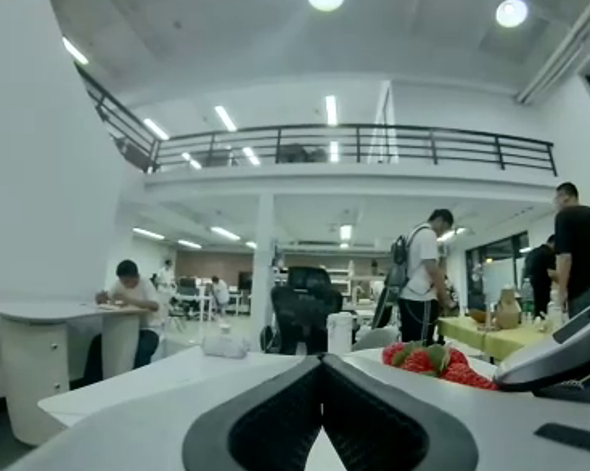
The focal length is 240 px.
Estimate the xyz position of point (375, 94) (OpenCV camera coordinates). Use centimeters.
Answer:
(189.6, -343.4, 521.3)

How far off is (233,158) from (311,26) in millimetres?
2980

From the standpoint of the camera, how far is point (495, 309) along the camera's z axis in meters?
1.31

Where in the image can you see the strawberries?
(436, 362)

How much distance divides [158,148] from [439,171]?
524.4 cm

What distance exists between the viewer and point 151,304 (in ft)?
5.90

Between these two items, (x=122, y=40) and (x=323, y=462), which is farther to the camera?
(x=122, y=40)

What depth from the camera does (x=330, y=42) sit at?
4078 mm

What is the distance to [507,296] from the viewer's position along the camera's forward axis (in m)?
1.26

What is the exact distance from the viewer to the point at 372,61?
4.01m

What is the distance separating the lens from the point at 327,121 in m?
6.38

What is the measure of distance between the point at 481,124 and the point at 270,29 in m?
4.42

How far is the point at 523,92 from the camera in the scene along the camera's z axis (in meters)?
3.39

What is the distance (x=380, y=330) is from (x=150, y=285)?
1.86 m

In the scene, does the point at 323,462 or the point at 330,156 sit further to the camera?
the point at 330,156

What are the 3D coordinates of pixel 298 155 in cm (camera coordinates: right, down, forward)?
(4.7, -137.9, 406.0)

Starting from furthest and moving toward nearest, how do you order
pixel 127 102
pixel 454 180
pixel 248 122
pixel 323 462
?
pixel 248 122 → pixel 127 102 → pixel 454 180 → pixel 323 462

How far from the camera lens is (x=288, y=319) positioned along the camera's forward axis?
161.5 centimetres
